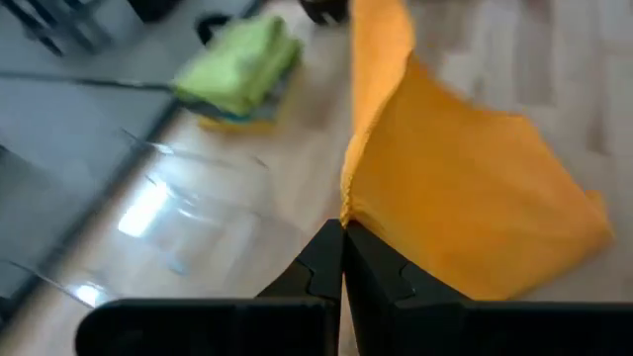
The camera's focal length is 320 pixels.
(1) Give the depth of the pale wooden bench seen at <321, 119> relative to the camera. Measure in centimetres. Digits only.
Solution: 46.8
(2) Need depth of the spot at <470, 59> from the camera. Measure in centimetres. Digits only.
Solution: 46.4
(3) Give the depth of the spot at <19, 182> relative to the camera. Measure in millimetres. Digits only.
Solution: 2073
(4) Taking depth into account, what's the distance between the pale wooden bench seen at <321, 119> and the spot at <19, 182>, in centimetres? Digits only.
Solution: 253.7
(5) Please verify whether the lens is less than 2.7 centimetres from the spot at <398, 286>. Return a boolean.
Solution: False
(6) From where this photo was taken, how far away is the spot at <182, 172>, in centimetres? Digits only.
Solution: 47.5
